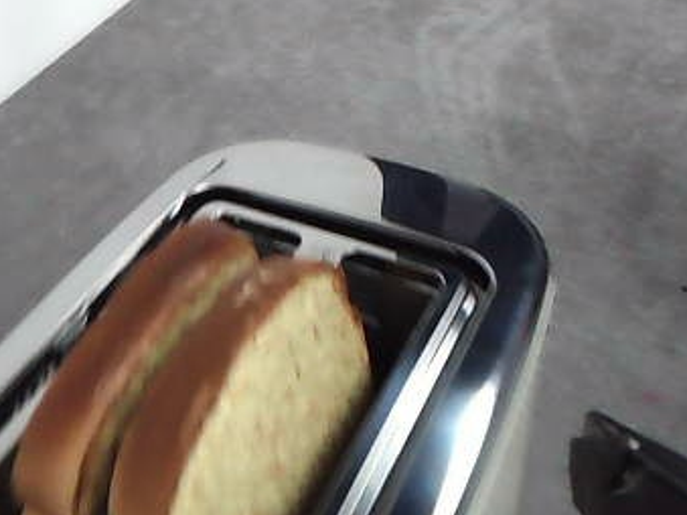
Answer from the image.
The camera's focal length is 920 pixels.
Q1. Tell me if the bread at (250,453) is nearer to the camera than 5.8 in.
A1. no

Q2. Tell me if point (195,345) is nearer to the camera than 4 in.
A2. no

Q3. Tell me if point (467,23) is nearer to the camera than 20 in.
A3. no

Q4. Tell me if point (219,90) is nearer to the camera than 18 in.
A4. no

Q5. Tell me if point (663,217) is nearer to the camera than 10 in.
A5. no

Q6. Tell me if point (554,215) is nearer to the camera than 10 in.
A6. no

